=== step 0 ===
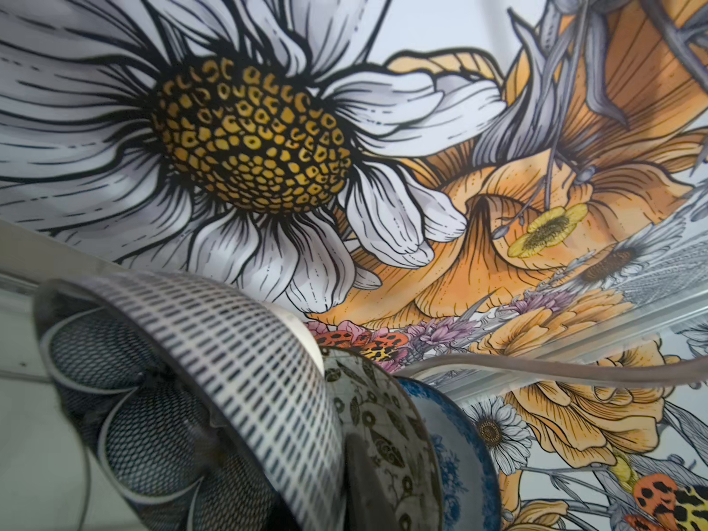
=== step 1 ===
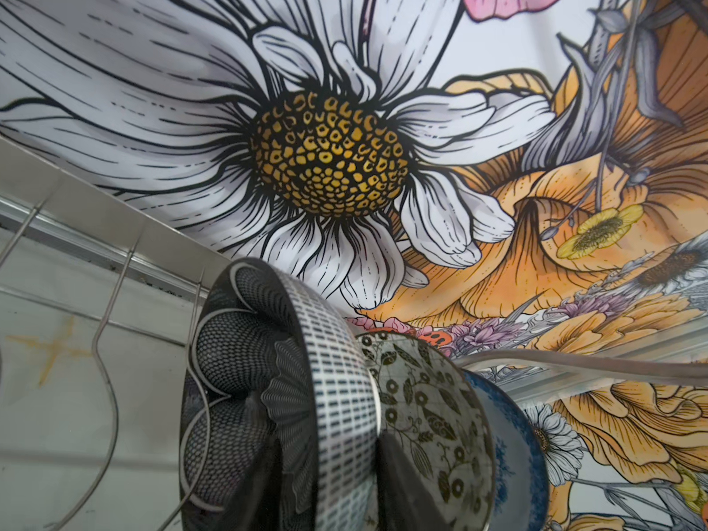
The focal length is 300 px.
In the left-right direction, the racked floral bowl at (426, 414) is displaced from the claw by 6.5 centimetres to the right.
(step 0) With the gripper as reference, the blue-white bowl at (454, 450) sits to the right.
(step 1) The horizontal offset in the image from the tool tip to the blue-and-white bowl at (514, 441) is 12.8 centimetres to the right.
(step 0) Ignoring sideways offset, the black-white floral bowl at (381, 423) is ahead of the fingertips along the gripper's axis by 5.4 centimetres.
